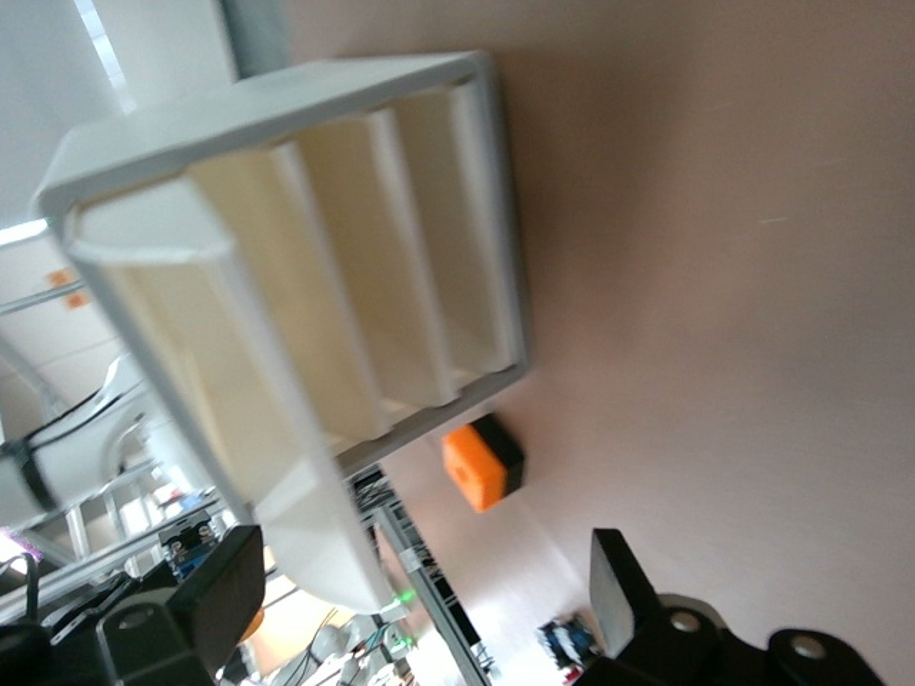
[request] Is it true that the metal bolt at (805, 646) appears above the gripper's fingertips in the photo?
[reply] No.
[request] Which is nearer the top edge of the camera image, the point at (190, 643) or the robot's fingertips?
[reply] The robot's fingertips are closer to the top edge than the point at (190, 643).
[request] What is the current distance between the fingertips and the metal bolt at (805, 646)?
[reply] About 99 millimeters from the metal bolt at (805, 646).
